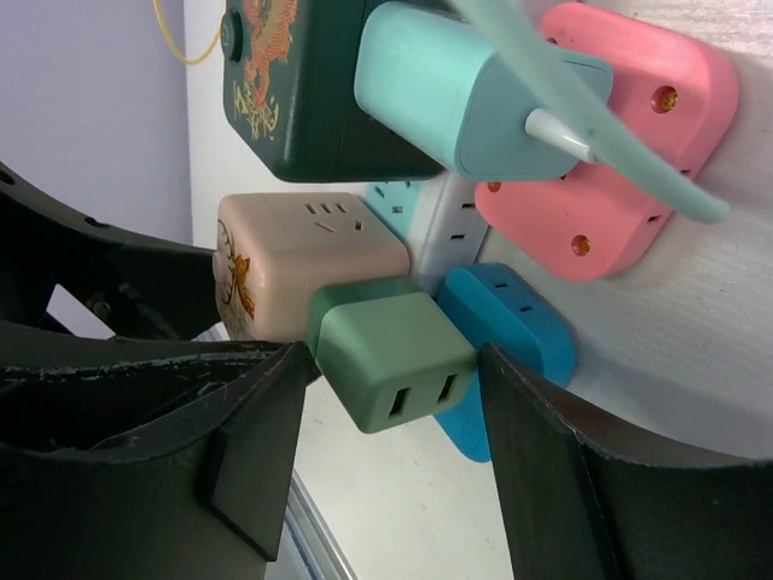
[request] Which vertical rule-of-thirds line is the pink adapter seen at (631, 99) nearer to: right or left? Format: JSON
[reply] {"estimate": "right"}
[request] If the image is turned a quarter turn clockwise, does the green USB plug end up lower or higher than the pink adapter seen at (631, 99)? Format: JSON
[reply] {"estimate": "higher"}
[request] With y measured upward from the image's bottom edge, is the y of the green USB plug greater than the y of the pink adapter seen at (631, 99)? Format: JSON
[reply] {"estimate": "no"}
